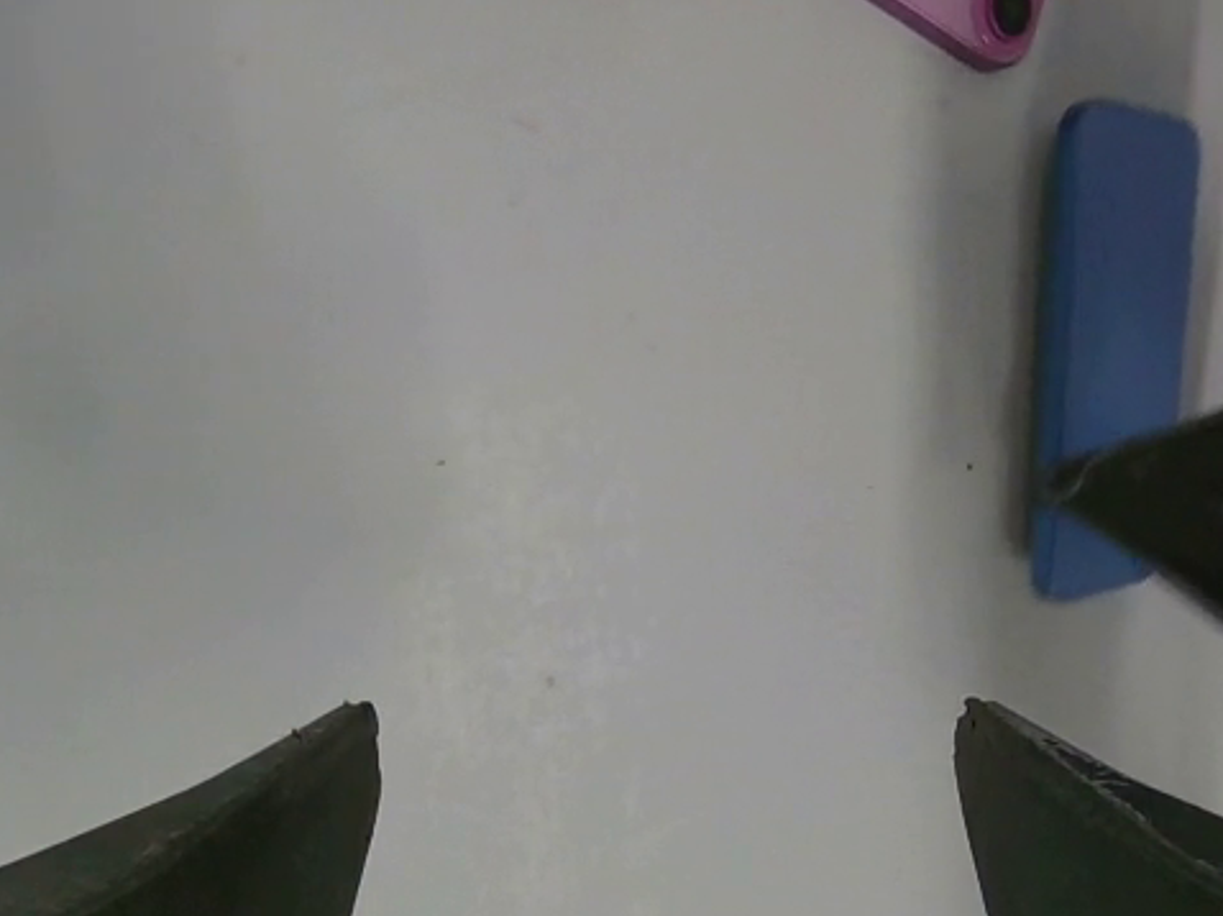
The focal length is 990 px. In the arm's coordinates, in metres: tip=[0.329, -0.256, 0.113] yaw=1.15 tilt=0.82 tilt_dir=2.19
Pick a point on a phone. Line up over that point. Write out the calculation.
Phone: pixel (981, 34)
Going straight down, the gripper lands at: (466, 595)
Offset right in the picture ~ 0.143 m
Offset up in the picture ~ 0.139 m
Picture right, in the arm's axes = (cos(yaw), sin(yaw)) = (cos(1.15), sin(1.15)) = (0.408, 0.913)
Picture up, in the arm's axes = (-sin(yaw), cos(yaw)) = (-0.913, 0.408)
Move = offset right * picture right + offset up * picture up = 0.143 * (0.408, 0.913) + 0.139 * (-0.913, 0.408) = (-0.069, 0.187) m
Target = tip + move = (0.329, -0.256) + (-0.069, 0.187) = (0.260, -0.069) m
Length of the move = sqrt((-0.069)**2 + 0.187**2) = 0.199 m
Lined up already (within 0.02 m)? 0.199 >= 0.02, so no
